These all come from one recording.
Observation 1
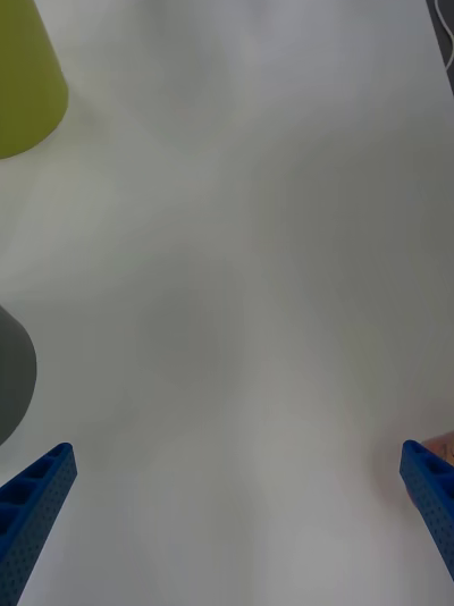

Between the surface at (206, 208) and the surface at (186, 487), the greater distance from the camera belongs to the surface at (206, 208).
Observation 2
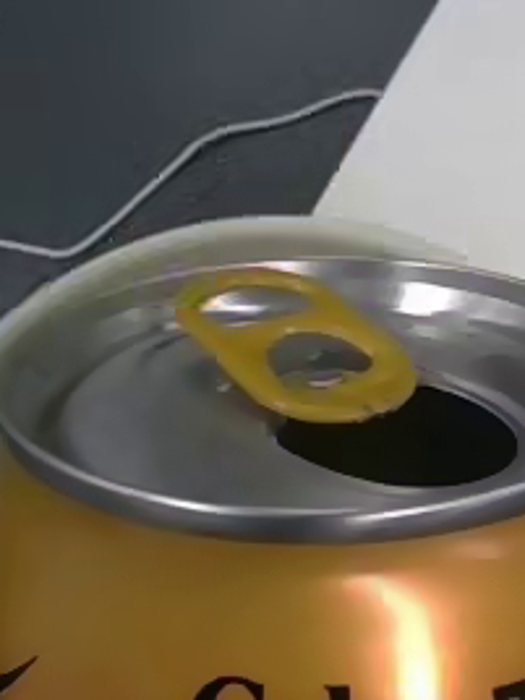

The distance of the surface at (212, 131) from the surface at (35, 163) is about 241 mm.
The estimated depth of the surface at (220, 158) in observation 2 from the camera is 1411 mm.
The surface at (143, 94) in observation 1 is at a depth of 535 mm.
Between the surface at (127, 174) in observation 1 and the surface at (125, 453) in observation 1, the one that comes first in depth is the surface at (125, 453) in observation 1.
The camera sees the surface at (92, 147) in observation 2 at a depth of 1415 mm.
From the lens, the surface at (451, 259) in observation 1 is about 420 mm away.
